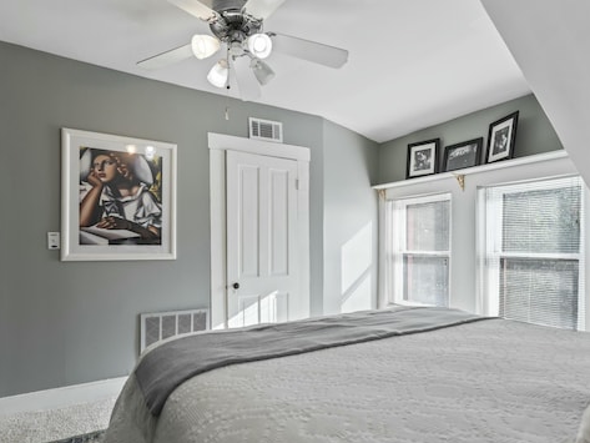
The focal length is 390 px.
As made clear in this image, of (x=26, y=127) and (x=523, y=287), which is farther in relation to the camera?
(x=523, y=287)

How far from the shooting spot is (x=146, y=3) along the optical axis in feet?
7.38

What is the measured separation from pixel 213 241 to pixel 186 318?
0.69 m

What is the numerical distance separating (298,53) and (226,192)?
5.09 ft

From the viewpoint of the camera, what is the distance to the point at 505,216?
3.41 meters

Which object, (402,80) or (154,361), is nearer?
(154,361)

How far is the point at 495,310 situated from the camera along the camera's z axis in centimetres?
343

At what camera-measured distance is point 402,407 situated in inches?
37.3

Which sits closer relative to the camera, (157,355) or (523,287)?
(157,355)

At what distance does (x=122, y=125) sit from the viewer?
3.03 m

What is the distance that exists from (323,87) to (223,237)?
1.56m

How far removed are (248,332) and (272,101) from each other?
2524mm

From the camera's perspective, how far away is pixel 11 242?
2590mm

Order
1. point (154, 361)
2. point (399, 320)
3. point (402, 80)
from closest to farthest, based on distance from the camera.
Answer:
1. point (154, 361)
2. point (399, 320)
3. point (402, 80)

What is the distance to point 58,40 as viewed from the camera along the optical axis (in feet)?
8.59

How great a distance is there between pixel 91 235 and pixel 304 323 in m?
1.86

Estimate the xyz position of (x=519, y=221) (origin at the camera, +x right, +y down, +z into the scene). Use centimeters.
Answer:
(184, 1, 330)

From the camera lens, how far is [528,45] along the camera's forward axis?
6.71 ft

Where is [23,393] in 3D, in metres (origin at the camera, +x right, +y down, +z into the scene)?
(-1.88, 1.19, 2.57)

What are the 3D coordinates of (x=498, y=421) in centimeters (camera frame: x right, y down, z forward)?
(45, 45, 88)

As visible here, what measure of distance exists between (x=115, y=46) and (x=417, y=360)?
273 centimetres

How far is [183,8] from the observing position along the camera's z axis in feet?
6.22

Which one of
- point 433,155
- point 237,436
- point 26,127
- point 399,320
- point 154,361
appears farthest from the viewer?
point 433,155
